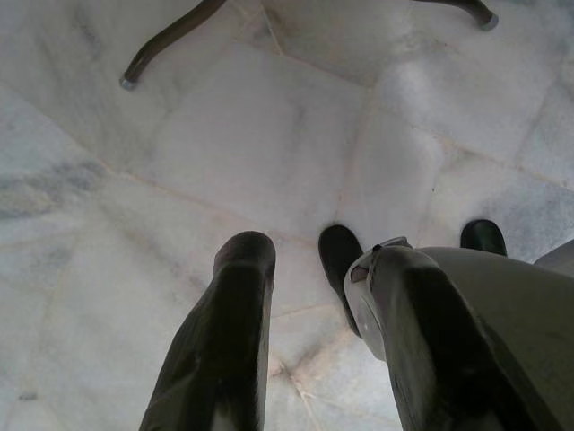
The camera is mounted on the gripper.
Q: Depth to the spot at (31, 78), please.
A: It's 66.1 centimetres away.
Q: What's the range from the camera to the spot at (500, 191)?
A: I'd estimate 62.8 centimetres.
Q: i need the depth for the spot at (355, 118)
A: I'd say 63.7 centimetres.
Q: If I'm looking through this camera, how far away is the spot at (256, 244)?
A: Roughly 8.5 centimetres from the viewpoint.
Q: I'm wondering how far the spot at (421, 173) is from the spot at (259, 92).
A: They're about 31.7 centimetres apart.
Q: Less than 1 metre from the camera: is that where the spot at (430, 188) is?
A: yes
